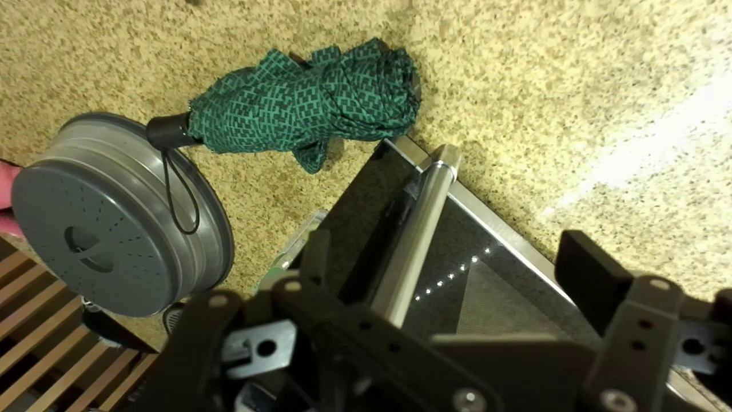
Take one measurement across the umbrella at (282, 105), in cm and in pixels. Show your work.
True size ≈ 8.1 cm
Endpoints: (276, 50), (288, 151)
Apparent size = √((288 - 276)² + (151 - 50)²) = 102 px
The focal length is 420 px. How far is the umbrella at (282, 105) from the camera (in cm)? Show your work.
Depth = focal length × true size / apparent size = 420 × 8.1 / 102 = 33.4 cm
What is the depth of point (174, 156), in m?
0.456
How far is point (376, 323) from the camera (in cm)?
9.3
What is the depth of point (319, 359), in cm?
9.7
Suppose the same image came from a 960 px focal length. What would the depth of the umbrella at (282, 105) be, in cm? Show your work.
Depth = focal length × true size / apparent size = 960 × 8.1 / 102 = 76.2 cm
